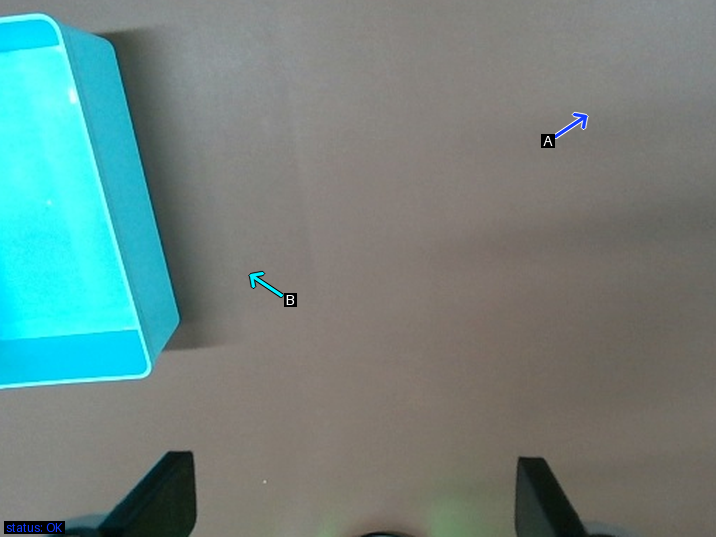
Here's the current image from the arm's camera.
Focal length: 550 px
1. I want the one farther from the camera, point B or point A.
Point B
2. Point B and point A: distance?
14.9 in
